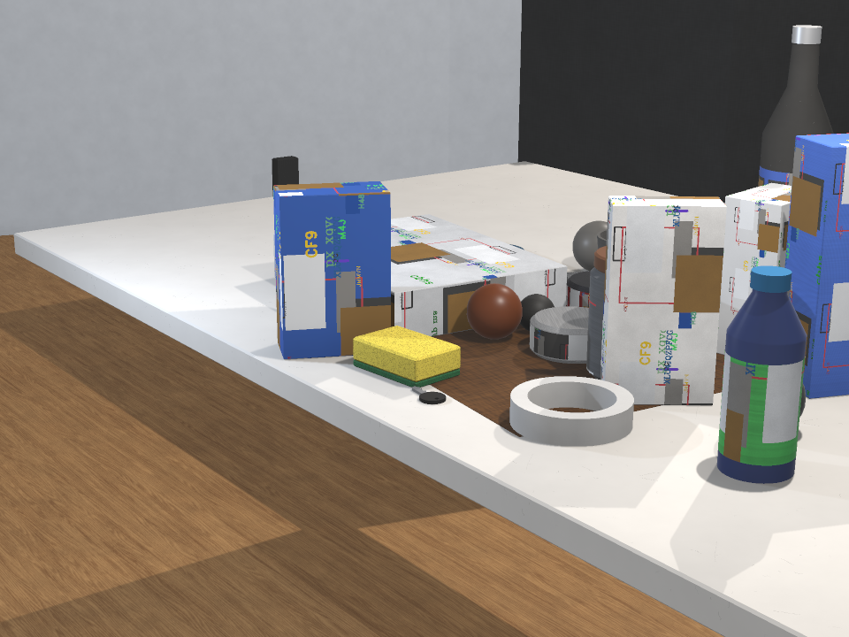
Q: How far off is the box at x=662, y=297 from the key at x=429, y=396? Round it.
A: 0.2 meters
Q: Camera distance of the key at x=429, y=396? Round it.
A: 1.2 meters
Q: Of the bottle at x=762, y=383 and the sponge at x=406, y=356, which is a longer way from the camera?
A: the sponge
Q: Between point x=822, y=339 and point x=431, y=234, what's closest to the camera?
A: point x=822, y=339
Q: Does the box at x=662, y=297 appear closer to the camera than point x=94, y=259 in this picture?
A: yes
